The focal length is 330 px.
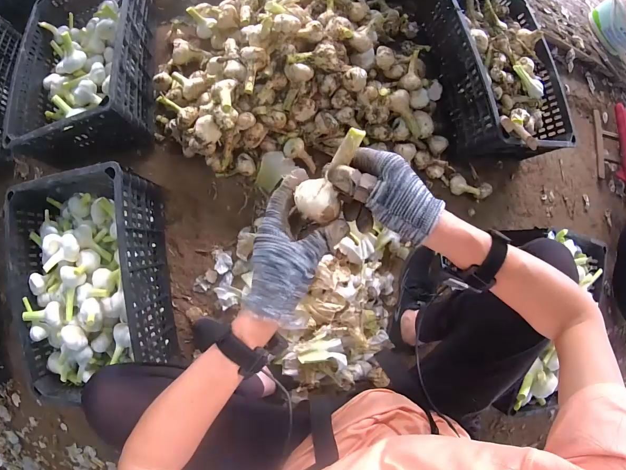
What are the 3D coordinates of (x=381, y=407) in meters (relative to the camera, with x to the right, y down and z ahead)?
(0.102, 0.247, 0.414)

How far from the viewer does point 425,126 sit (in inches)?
27.73

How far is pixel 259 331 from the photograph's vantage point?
30.6cm

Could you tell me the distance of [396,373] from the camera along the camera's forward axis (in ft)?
1.729

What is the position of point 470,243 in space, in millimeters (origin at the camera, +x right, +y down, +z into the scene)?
(153, 8, 289)

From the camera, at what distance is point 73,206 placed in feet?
1.786

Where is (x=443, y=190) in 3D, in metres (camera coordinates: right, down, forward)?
(0.339, -0.115, 0.788)

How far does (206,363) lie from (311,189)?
0.198m

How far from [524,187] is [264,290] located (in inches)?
36.14

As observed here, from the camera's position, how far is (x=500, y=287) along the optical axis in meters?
0.297

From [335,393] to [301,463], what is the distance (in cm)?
34.7

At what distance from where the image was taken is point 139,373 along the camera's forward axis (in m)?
0.307

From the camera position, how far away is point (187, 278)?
706 millimetres

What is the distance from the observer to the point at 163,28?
70.4 centimetres

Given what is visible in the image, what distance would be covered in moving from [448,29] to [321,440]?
0.903 meters

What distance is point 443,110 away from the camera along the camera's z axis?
0.777 m

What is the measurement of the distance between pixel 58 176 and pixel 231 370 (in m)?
0.496

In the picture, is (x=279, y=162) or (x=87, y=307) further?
(x=279, y=162)

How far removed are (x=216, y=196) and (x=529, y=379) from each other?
83.3 cm
